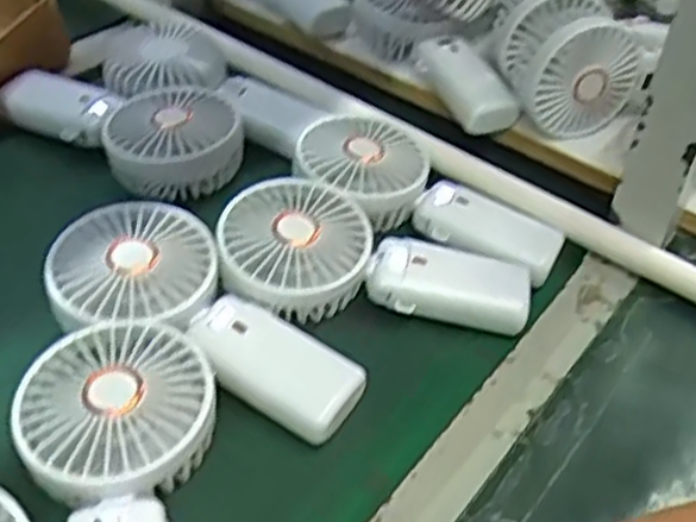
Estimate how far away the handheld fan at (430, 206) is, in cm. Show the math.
Edge pixels: (304, 130), (556, 259)
Physical size ≈ 18.8 cm
Size in the image = sqrt((556 - 304)^2 + (259 - 130)^2) = 283 px
Focal length ≈ 840 px
Depth = focal length * physical size / size in the image = 840 * 18.8 / 283 = 55.8 cm
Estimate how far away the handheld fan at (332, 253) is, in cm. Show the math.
Edge pixels: (225, 206), (518, 333)
Physical size ≈ 19.0 cm
Size in the image = sqrt((518 - 225)^2 + (333 - 206)^2) = 319 px
Depth = focal length * physical size / size in the image = 840 * 19.0 / 319 = 50.0 cm
